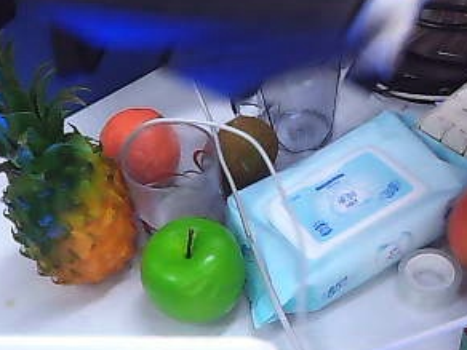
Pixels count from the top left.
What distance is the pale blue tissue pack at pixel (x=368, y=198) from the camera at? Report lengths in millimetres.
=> 570 mm
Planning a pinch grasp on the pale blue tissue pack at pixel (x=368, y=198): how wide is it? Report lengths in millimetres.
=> 164 mm
